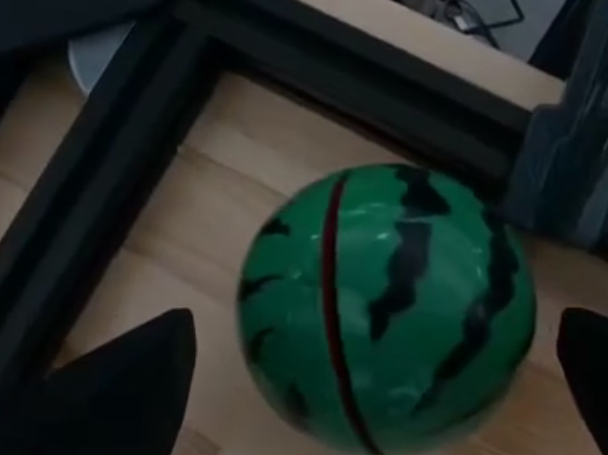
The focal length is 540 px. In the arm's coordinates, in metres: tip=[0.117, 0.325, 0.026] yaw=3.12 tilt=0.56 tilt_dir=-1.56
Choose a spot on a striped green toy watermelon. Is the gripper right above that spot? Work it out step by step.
Striped green toy watermelon: pixel (381, 311)
Going straight down, the gripper lands at: (381, 339)
Offset right in the picture ≈ 0.000 m
Offset up in the picture ≈ 0.004 m
Picture right, in the arm's axes = (cos(yaw), sin(yaw)) = (cos(3.12), sin(3.12)) = (-1.000, 0.022)
Picture up, in the arm's axes = (-sin(yaw), cos(yaw)) = (-0.022, -1.000)
Move = offset right · picture right + offset up · picture up = 0.000 · (-1.000, 0.022) + 0.004 · (-0.022, -1.000) = (0.000, -0.004) m
Goal = tip + move = (0.117, 0.325) + (0.000, -0.004) = (0.117, 0.321) m
Length of the move = √(0.000² + (-0.004)²) = 0.004 m
Lined up (within 0.02 m)? 0.004 < 0.02, so yes
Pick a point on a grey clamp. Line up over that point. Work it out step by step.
Grey clamp: pixel (577, 141)
Going straight down, the gripper lands at: (381, 339)
Offset right in the picture ≈ 0.046 m
Offset up in the picture ≈ 0.044 m
Picture right, in the arm's axes = (cos(yaw), sin(yaw)) = (cos(3.12), sin(3.12)) = (-1.000, 0.022)
Picture up, in the arm's axes = (-sin(yaw), cos(yaw)) = (-0.022, -1.000)
Move = offset right · picture right + offset up · picture up = 0.046 · (-1.000, 0.022) + 0.044 · (-0.022, -1.000) = (-0.047, -0.043) m
Goal = tip + move = (0.117, 0.325) + (-0.047, -0.043) = (0.070, 0.282) m
Length of the move = √((-0.047)² + (-0.043)²) = 0.064 m
Lined up already (within 0.02 m)? 0.064 ≥ 0.02, so no
